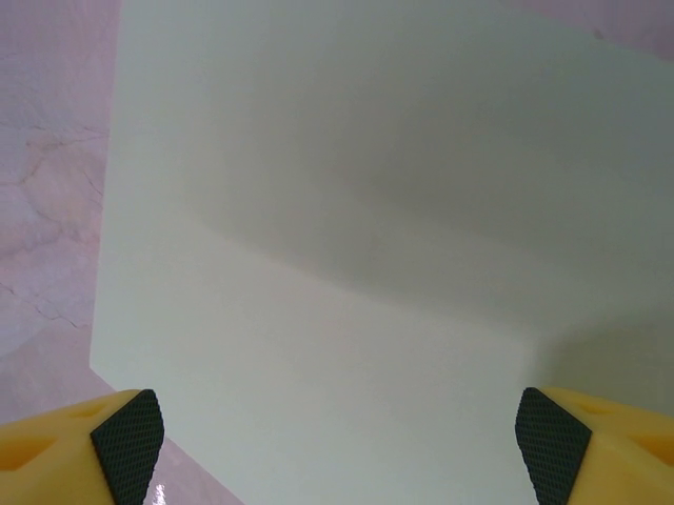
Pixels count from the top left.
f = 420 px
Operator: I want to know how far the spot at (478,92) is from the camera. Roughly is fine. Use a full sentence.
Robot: Relative to the camera, the spot at (478,92) sits at a depth of 8 cm.
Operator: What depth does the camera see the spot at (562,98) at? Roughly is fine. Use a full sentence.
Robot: The depth at the spot at (562,98) is 8 cm.
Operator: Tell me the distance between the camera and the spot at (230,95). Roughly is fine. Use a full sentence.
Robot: From the viewpoint of this photo, the spot at (230,95) is 11 cm away.
